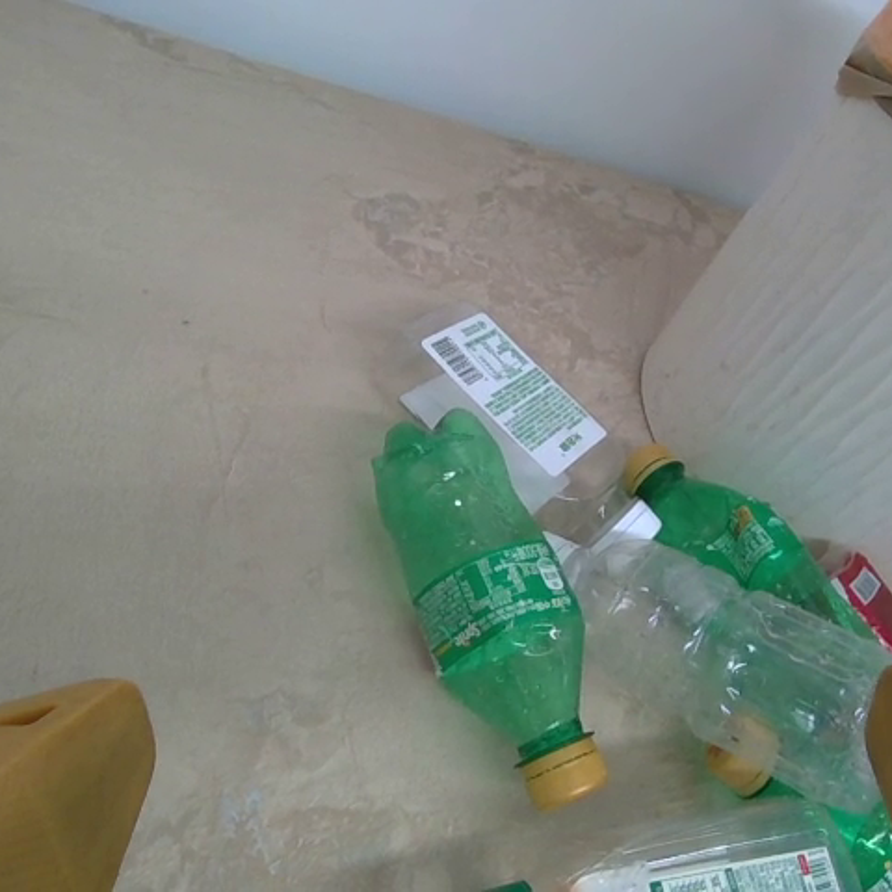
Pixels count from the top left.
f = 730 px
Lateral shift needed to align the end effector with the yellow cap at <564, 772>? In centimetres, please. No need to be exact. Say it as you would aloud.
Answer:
right by two centimetres
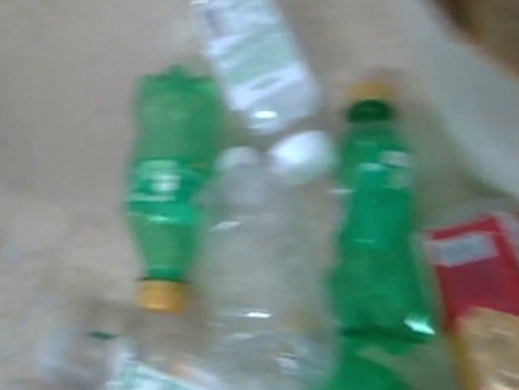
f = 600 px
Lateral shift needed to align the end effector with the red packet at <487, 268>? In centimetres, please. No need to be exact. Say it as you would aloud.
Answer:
right by thirteen centimetres
